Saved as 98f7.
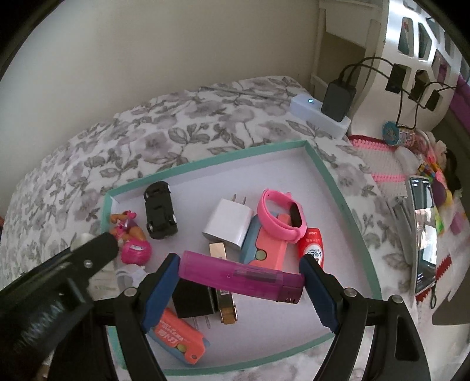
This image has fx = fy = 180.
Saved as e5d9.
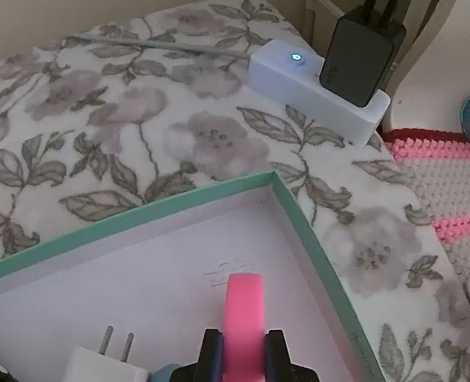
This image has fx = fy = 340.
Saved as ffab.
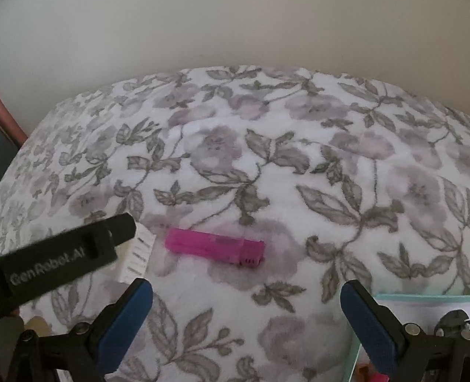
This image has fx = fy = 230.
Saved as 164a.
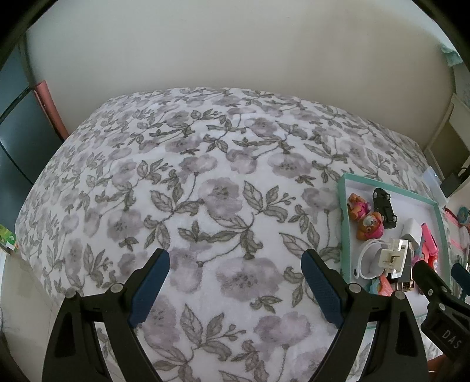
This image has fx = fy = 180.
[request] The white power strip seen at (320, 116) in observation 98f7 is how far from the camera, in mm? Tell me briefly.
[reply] Somewhere near 268 mm.
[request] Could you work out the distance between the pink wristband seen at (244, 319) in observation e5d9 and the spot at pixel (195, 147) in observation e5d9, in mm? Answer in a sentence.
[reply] The distance is about 160 mm.
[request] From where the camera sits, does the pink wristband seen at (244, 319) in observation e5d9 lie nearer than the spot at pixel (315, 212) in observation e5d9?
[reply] Yes.
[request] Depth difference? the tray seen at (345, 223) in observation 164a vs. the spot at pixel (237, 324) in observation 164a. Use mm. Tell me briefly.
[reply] 40 mm more distance.
